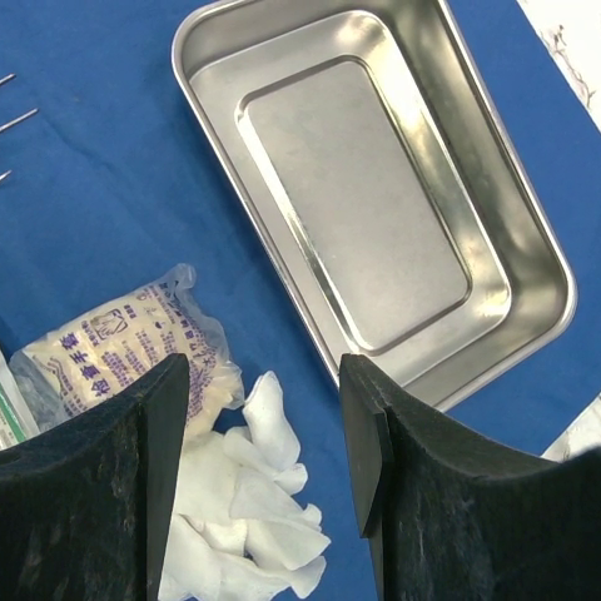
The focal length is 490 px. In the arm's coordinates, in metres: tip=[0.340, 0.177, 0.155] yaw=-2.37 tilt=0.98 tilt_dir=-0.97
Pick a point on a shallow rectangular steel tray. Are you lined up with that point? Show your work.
Shallow rectangular steel tray: at (349, 119)
Spot straight below the gripper: (221, 355)
Offset right in the picture ~ 0.082 m
Offset up in the picture ~ 0.142 m
Picture right, in the arm's axes = (cos(yaw), sin(yaw)) = (cos(-2.37), sin(-2.37)) = (-0.717, -0.697)
Picture up, in the arm's axes = (-sin(yaw), cos(yaw)) = (0.697, -0.717)
Move = offset right * picture right + offset up * picture up = 0.082 * (-0.717, -0.697) + 0.142 * (0.697, -0.717) = (0.040, -0.159) m
Goal = tip + move = (0.340, 0.177) + (0.040, -0.159) = (0.380, 0.018) m
Distance to move = sqrt(0.040**2 + (-0.159)**2) = 0.164 m
Lined up (within 0.02 m)? 0.164 >= 0.02, so no
